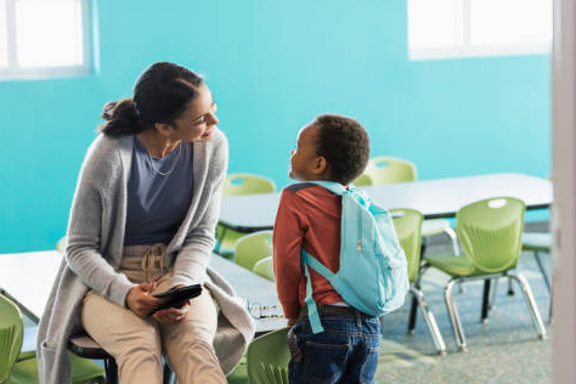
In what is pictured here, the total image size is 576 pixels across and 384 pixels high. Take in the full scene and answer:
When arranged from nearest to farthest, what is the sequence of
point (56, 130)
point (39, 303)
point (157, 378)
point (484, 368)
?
point (157, 378) → point (39, 303) → point (484, 368) → point (56, 130)

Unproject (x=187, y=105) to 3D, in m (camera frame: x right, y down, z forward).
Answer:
(-0.28, -0.24, 2.94)

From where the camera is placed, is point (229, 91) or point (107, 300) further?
point (229, 91)

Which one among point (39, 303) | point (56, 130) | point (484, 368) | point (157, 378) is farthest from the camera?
point (56, 130)

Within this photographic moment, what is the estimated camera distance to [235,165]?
7198 millimetres

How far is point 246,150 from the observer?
7.20 metres

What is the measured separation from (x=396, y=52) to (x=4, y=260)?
4.04 meters

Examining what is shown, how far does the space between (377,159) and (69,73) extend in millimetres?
2066

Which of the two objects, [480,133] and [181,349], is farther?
[480,133]

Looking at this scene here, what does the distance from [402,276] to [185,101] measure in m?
0.78

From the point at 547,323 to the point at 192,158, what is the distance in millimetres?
2962

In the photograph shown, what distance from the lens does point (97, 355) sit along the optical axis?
2.93 meters

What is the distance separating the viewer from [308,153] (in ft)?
9.32

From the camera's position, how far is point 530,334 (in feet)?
17.3

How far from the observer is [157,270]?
307 cm

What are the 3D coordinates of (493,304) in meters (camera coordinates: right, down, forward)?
(1.15, 0.63, 5.87)

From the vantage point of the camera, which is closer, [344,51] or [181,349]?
[181,349]

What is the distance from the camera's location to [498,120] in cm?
785

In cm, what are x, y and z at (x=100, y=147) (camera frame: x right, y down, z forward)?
(-52, -12, 292)

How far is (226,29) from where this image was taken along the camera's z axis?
7.04 meters

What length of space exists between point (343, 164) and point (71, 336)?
0.92 m

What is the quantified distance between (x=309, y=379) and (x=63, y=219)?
14.2 feet

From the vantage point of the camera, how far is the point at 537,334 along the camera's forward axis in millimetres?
5247
